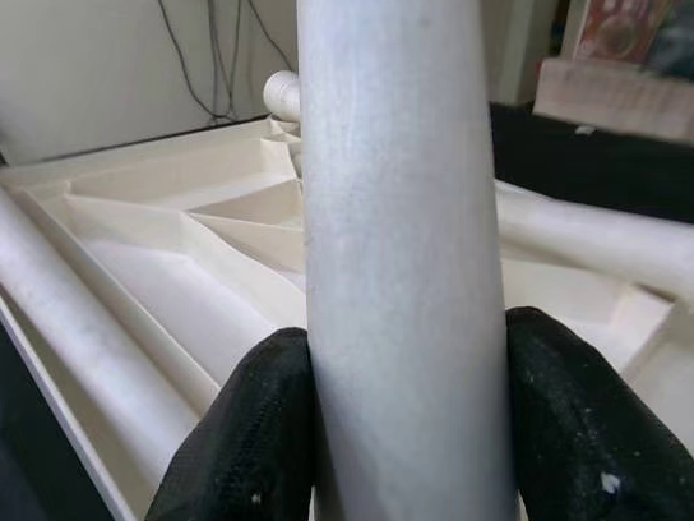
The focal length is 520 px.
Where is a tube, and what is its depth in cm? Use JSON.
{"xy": [417, 507], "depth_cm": 7.3}
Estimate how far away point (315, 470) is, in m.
0.081
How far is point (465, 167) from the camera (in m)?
0.079
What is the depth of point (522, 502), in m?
0.084
